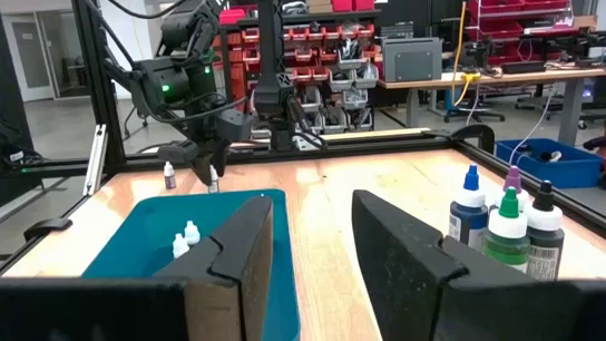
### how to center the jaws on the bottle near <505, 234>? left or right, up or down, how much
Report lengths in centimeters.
17.5 to the right / 11.8 down

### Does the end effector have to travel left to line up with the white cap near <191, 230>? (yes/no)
Yes

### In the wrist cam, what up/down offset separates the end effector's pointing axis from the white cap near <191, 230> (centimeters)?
20.2 down

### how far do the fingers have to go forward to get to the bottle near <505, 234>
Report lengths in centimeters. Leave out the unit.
15.1

